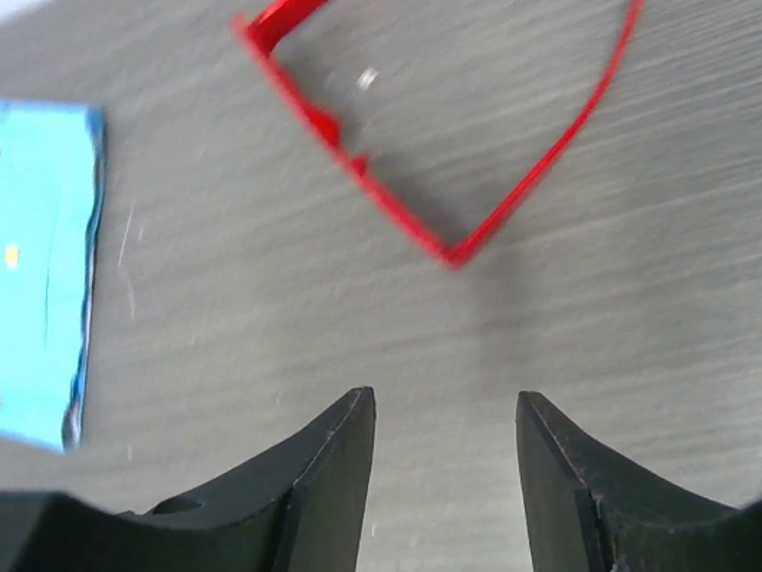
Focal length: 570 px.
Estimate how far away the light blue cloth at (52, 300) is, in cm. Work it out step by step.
Actual size ≈ 19.6 cm
Edges: (52, 104), (52, 449)
Size in the image = 449 - 104 = 345 px
Distance from the camera = focal length · actual size / size in the image = 570 · 19.6 / 345 = 32.4 cm
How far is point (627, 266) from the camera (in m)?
0.241
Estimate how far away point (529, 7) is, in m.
0.247
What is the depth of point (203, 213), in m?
0.298
